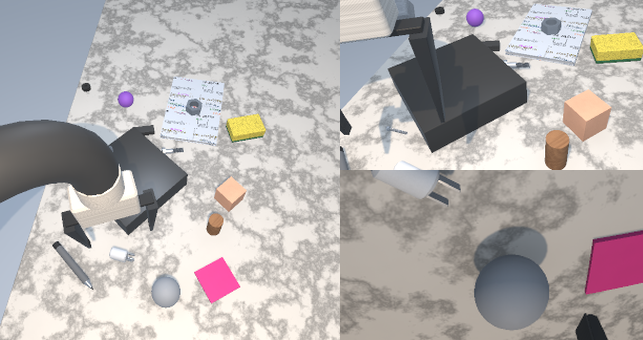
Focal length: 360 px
Of the tile at column 624, row 259 and the plug at column 409, row 170, which sits deeper in the scene?
The tile lies farther out.
What's the camera's distance to point column 418, row 229 in mm?
The camera is 254 millimeters from point column 418, row 229.
Calculate the distance from the ball at column 511, row 292 to the tile at column 624, row 259. (Unit: mm)
Looks like 119 millimeters.
In three-dimensional space, how far apart are point column 518, row 203 and the plug at column 409, row 170 in mm?
Roughly 88 millimeters.
Camera-to-ball at column 511, row 292 range in mm?
Around 246 millimeters.
